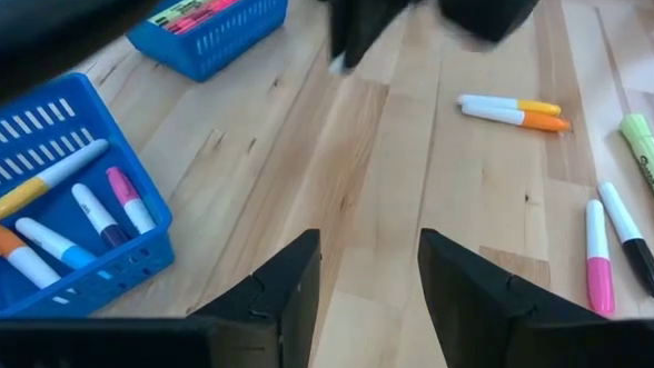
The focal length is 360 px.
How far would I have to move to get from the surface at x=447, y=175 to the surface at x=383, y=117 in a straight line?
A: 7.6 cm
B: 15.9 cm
A
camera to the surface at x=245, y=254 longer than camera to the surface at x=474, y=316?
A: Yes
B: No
A
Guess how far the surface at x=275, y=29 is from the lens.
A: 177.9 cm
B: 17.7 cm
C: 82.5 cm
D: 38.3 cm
D
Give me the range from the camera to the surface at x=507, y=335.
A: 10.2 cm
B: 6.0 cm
B
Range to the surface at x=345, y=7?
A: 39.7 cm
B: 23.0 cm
B
